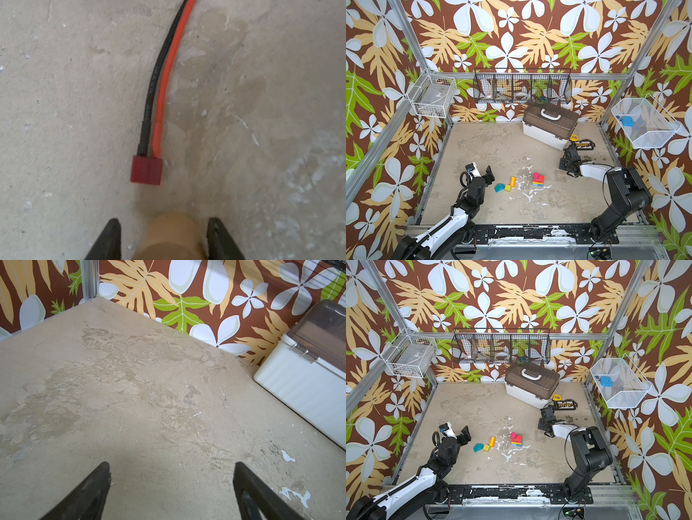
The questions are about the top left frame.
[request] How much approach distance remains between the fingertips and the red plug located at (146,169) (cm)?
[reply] 1.9 centimeters
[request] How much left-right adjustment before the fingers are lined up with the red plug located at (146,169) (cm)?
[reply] Left by 0.6 centimeters
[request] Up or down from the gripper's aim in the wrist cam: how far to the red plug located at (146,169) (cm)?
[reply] Up by 1.3 centimeters
